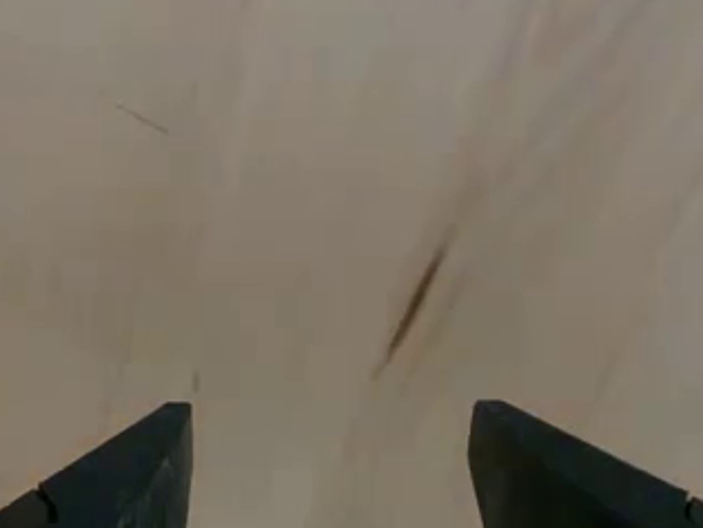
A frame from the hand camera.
Question: Depth estimate for pixel column 555, row 156, please. No need to be exact.
Answer: 6 inches

Question: Depth estimate for pixel column 351, row 78, please. No need to be exact.
Answer: 6 inches

Question: Depth estimate for pixel column 240, row 65, please. No need to be exact.
Answer: 6 inches

Question: Depth estimate for pixel column 606, row 498, please. No need to be exact.
Answer: 3 inches

